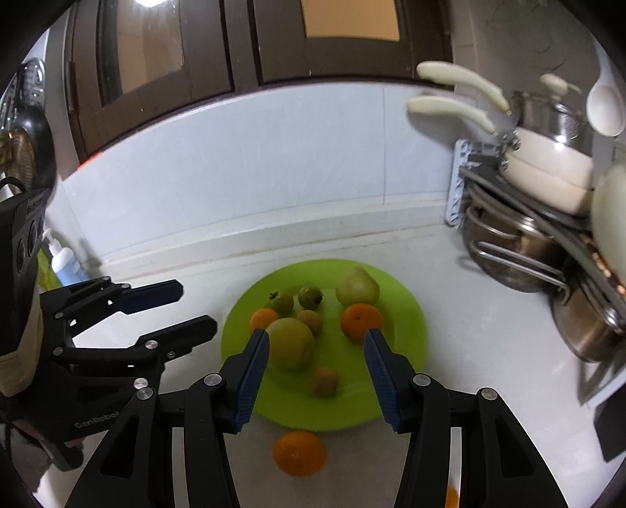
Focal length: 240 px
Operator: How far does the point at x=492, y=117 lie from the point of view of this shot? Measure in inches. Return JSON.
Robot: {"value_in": 8.7}
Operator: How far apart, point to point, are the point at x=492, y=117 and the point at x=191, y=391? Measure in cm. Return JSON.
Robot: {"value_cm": 41.9}
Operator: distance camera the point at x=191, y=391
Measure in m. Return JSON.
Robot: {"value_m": 0.066}
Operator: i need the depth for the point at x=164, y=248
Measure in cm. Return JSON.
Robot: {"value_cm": 36.4}
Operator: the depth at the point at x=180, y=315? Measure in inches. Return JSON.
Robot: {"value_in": 11.8}
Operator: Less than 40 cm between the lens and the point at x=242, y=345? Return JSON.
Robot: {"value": true}
